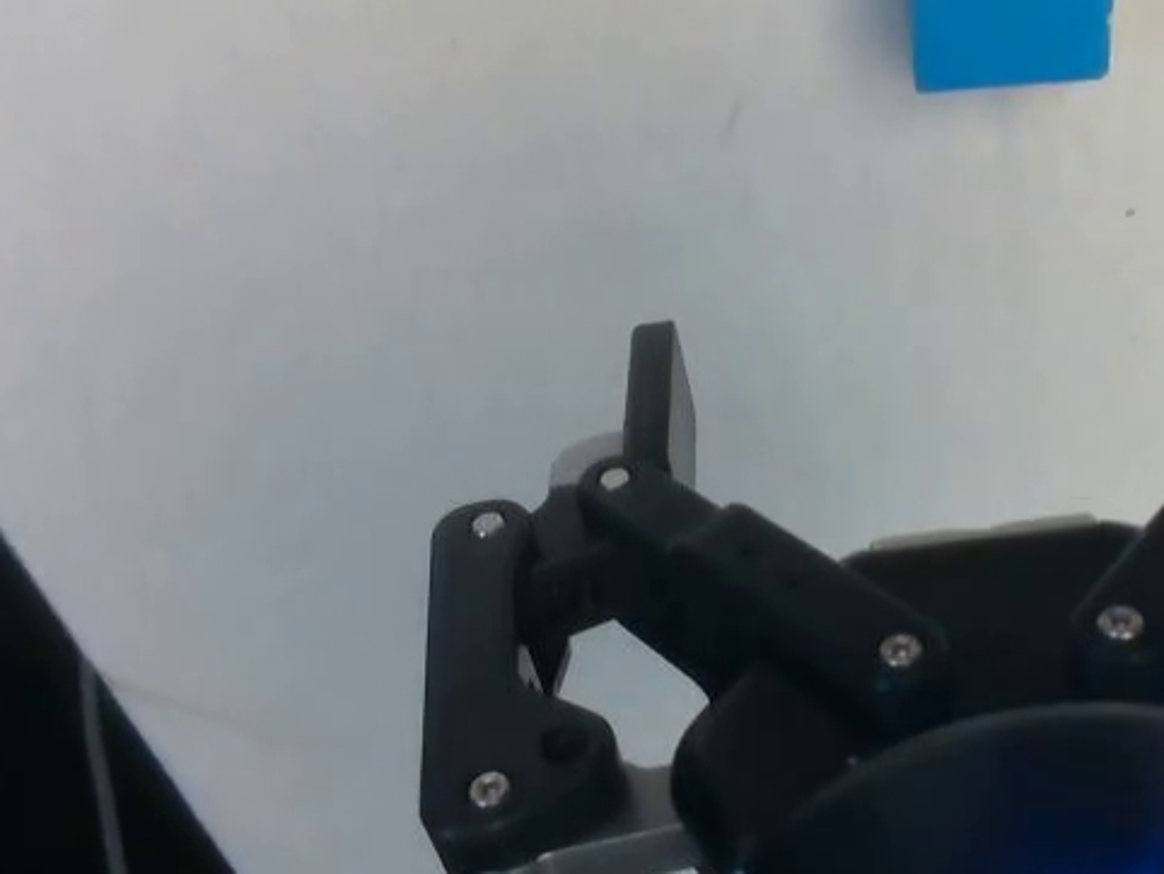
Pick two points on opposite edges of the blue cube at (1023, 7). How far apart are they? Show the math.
Real size ≈ 4.9 cm
Edges: (909, 7), (1112, 7)
Size in the image = 1112 - 909 = 203 px
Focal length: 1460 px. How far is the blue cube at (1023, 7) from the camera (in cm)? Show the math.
Depth = focal length · real size / size in the image = 1460 · 4.9 / 203 = 35.2 cm
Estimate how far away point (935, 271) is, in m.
0.466
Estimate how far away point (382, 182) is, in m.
0.455
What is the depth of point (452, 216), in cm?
46.2
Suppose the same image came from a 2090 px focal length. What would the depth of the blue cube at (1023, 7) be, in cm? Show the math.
Depth = focal length · real size / size in the image = 2090 · 4.9 / 203 = 50.4 cm
